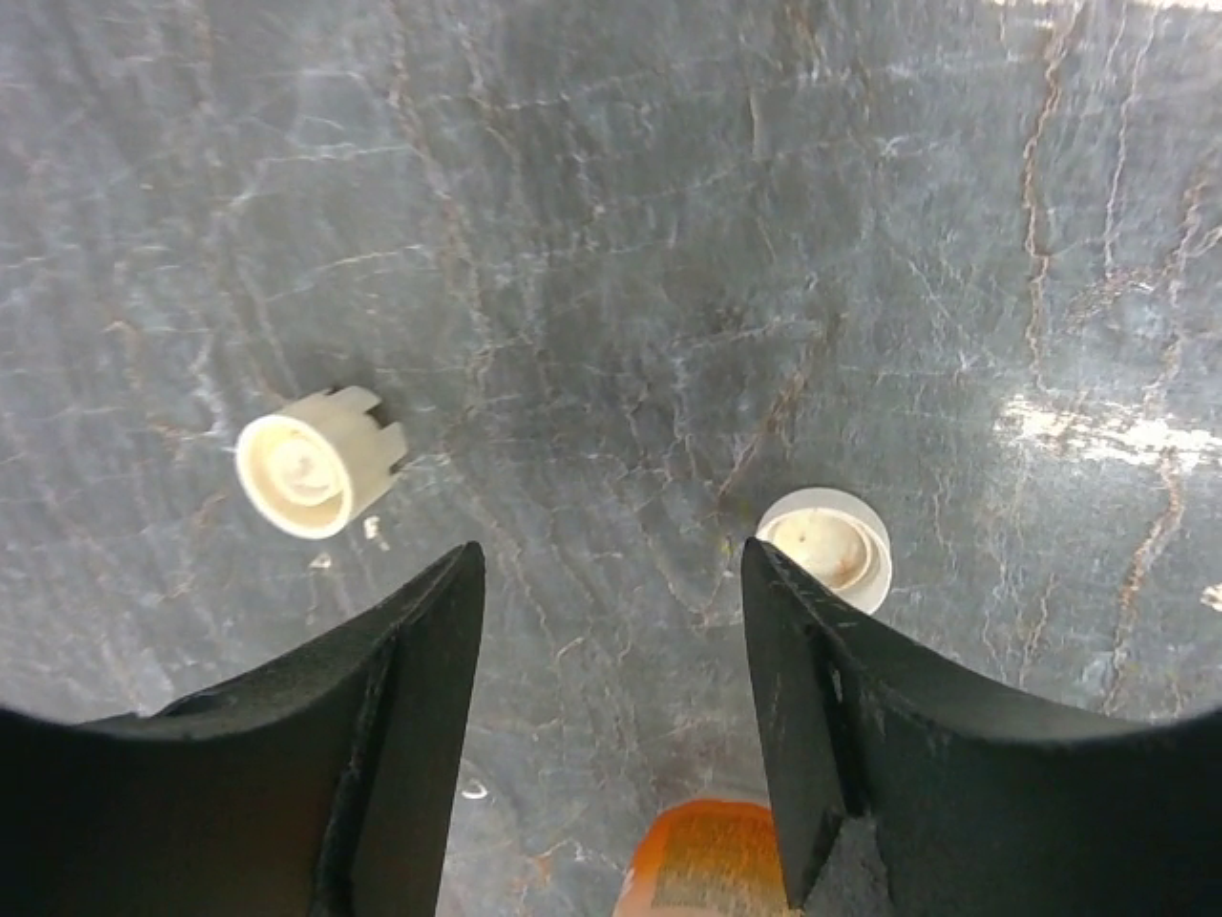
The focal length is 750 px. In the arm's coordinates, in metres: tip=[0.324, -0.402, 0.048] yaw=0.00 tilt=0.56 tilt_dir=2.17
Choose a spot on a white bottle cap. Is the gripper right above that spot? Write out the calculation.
White bottle cap: pixel (316, 459)
Going straight down, the gripper lands at: (662, 485)
Offset right in the picture ≈ -0.079 m
Offset up in the picture ≈ 0.005 m
Picture right, in the arm's axes = (cos(yaw), sin(yaw)) = (cos(0.00), sin(0.00)) = (1.000, 0.000)
Picture up, in the arm's axes = (-sin(yaw), cos(yaw)) = (0.000, 1.000)
Move = offset right × picture right + offset up × picture up = -0.079 × (1.000, 0.000) + 0.005 × (0.000, 1.000) = (-0.079, 0.005) m
New position = tip + move = (0.324, -0.402) + (-0.079, 0.005) = (0.245, -0.397) m
Length of the move = √((-0.079)² + 0.005²) = 0.079 m
Lined up (within 0.02 m)? 0.079 ≥ 0.02, so no
